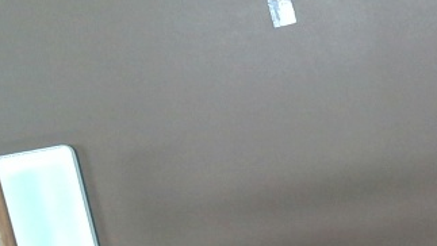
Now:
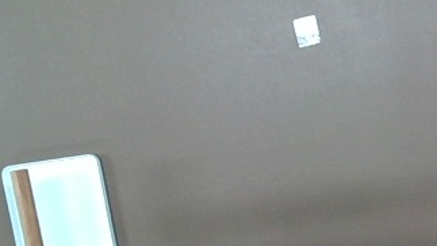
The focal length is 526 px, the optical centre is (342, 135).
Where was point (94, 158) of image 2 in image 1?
[68, 149]
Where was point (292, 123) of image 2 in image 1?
[271, 107]
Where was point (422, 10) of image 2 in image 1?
out of view
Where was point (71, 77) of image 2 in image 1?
[40, 67]
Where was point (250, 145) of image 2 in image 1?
[228, 130]
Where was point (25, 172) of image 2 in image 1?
out of view
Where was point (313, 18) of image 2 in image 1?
out of view
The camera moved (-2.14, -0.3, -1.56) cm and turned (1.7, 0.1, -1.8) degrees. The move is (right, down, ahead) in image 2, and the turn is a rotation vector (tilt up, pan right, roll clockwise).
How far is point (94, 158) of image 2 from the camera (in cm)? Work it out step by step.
Same point in image 1: (68, 149)
Lens distortion: small
Corrected for the turn = (68, 149) rotated by (-1.7, -0.1, 1.8) degrees = (66, 156)
Shift in x = 66 - 94 = -28 px
Pixels from centre = 66 - 342 = -276 px
Depth = (focal length * move right - pixels from centre * move ahead) / shift = (526 * (-2.14) - (-276) * (-1.56)) / (-28) = (-1125.64 - 430.56) / (-28) = -1556.2 / (-28) = 55.6 cm
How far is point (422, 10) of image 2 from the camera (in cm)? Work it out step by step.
Same point in image 1: out of view, so can't triangulate
Estimated depth: about 56.4 cm
